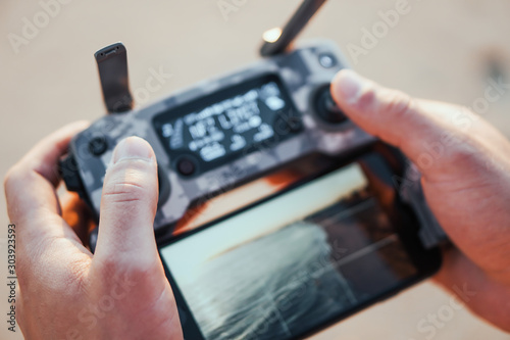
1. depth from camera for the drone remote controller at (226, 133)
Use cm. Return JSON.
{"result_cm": 37.0}
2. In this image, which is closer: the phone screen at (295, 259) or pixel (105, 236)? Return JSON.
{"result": "pixel (105, 236)"}
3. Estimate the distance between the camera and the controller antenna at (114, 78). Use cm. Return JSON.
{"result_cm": 35.5}
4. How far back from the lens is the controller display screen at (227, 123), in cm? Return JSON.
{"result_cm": 37.0}
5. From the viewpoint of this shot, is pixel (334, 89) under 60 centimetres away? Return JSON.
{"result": true}
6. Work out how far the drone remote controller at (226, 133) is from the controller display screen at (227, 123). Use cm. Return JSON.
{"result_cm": 0.6}
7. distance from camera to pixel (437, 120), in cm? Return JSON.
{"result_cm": 37.4}
